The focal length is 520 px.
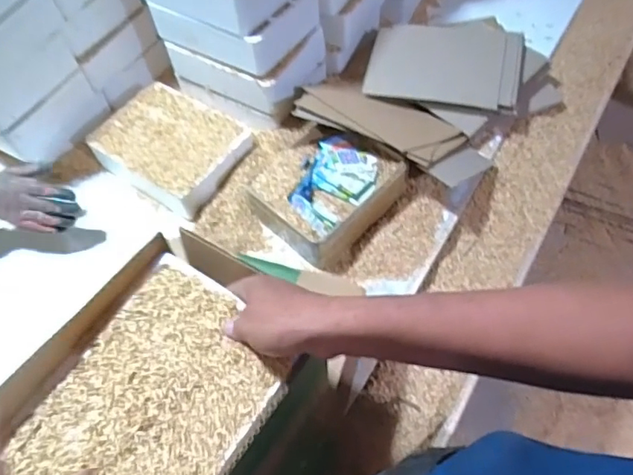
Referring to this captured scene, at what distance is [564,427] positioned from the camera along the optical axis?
1372mm

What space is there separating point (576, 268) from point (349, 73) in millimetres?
1012

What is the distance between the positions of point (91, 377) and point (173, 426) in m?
0.096

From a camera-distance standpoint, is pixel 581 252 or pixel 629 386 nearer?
pixel 629 386

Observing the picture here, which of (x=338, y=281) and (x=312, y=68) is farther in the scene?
(x=312, y=68)

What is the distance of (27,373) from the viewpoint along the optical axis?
0.434 metres

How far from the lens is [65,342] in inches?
18.38

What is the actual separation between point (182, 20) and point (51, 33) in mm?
210

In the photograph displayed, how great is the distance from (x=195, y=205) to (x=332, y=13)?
42.4 centimetres

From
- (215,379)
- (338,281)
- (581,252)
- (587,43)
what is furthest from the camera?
(581,252)

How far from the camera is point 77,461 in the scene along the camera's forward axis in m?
0.428

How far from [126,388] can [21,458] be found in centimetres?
9.8

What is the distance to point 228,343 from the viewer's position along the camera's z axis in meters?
0.462

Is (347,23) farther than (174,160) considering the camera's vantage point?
Yes

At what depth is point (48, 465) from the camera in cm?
42.9

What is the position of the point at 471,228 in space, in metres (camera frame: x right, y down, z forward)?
(0.264, -0.016, 0.892)

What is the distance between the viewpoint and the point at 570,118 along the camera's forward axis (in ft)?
3.257

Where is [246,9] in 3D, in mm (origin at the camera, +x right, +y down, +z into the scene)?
(-104, -342, 783)

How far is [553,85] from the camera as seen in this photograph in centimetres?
100.5

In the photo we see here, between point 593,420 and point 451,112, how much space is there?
949 mm

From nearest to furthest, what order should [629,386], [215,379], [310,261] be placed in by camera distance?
[629,386] → [215,379] → [310,261]

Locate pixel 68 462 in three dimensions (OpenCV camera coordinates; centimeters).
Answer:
(-20.3, 18.5, 42.8)

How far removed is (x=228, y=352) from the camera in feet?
1.501
